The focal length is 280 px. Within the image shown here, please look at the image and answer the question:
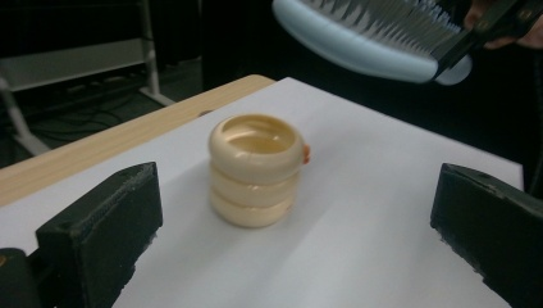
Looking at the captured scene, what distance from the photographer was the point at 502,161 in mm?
507

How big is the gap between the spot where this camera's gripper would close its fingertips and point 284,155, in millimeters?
156

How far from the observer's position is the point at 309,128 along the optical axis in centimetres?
51.2

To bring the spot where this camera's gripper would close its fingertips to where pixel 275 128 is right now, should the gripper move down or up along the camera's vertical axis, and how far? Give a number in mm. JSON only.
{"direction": "up", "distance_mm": 36}

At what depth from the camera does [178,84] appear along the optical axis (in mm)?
2061

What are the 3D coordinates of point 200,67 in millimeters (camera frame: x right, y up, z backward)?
(-608, 740, -2368)

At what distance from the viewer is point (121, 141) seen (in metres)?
0.44

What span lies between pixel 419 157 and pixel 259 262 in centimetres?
35.2

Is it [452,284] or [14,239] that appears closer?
[14,239]

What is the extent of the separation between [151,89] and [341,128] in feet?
5.28

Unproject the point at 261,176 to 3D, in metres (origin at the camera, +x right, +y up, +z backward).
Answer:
(-0.009, -0.021, -0.266)

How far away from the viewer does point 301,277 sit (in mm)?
277

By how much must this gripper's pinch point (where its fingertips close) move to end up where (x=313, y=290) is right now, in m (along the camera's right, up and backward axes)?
(0.030, -0.124, -0.154)

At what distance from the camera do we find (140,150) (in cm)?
39.7

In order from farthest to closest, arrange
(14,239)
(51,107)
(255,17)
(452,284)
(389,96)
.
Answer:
(51,107), (255,17), (389,96), (452,284), (14,239)

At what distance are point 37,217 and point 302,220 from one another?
11.29 inches

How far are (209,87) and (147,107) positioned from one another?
0.42m

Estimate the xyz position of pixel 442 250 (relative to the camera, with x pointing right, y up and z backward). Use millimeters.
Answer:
(203, -115, -328)

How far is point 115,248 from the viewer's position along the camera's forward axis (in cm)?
6.5

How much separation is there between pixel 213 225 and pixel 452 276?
26.9cm

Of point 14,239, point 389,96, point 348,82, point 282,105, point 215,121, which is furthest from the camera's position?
point 348,82

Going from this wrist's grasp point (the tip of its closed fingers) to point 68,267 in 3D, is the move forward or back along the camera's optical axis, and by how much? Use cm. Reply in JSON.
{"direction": "back", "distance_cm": 6.0}

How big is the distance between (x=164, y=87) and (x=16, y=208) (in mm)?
1835

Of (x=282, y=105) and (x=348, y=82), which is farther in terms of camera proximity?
(x=348, y=82)

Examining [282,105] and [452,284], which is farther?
[282,105]

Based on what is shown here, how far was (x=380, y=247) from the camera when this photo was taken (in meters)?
0.32

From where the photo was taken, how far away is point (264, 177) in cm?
26.7
